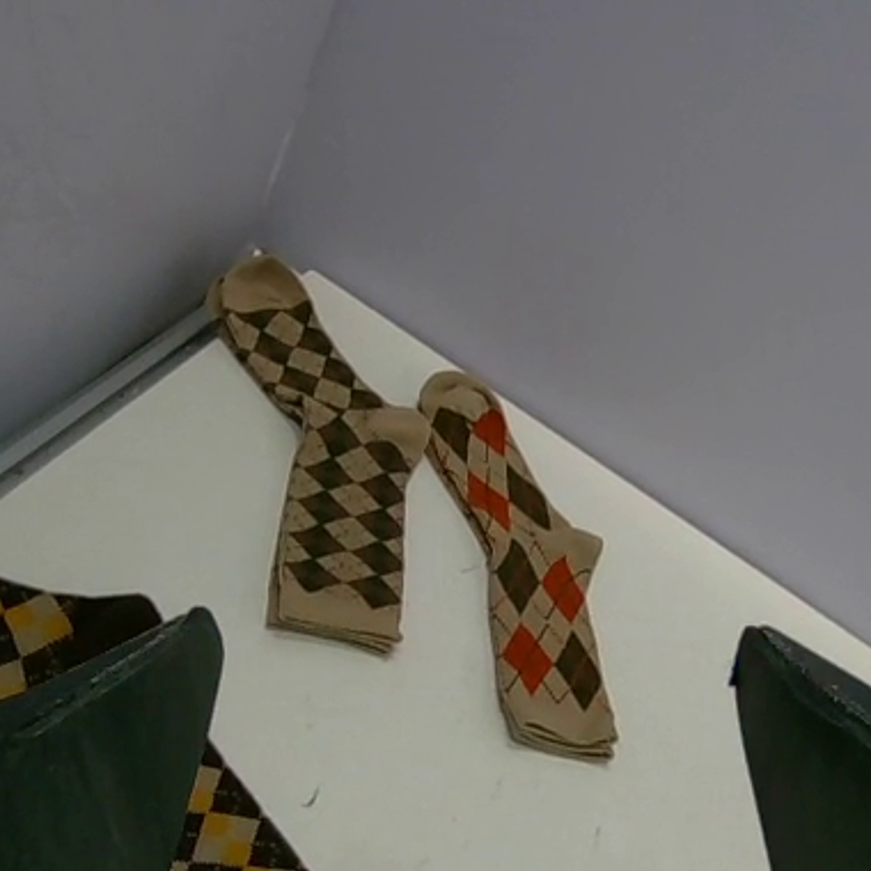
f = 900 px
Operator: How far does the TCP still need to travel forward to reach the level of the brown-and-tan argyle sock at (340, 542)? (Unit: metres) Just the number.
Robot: 0.260
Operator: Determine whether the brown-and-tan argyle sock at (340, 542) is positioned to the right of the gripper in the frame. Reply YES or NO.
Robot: NO
